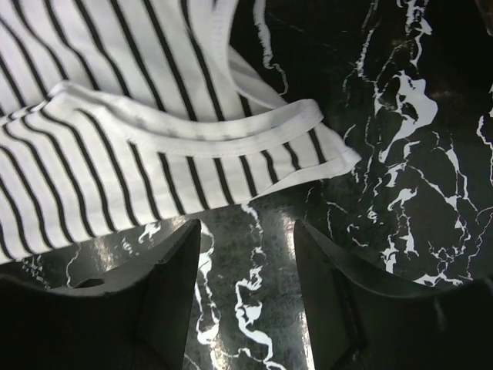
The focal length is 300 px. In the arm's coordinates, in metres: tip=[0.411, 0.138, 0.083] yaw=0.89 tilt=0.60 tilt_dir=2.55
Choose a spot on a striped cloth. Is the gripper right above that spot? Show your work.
Striped cloth: pixel (137, 122)
Spot straight below the gripper: (253, 190)
Offset right in the picture ≈ -0.079 m
Offset up in the picture ≈ 0.047 m
Picture right, in the arm's axes = (cos(yaw), sin(yaw)) = (cos(0.89), sin(0.89)) = (0.629, 0.777)
Picture up, in the arm's axes = (-sin(yaw), cos(yaw)) = (-0.777, 0.629)
Move = offset right * picture right + offset up * picture up = -0.079 * (0.629, 0.777) + 0.047 * (-0.777, 0.629) = (-0.086, -0.032) m
Target = tip + move = (0.411, 0.138) + (-0.086, -0.032) = (0.325, 0.106) m
Length of the move = sqrt((-0.086)^2 + (-0.032)^2) = 0.092 m
Lined up (within 0.02 m)? 0.092 >= 0.02, so no
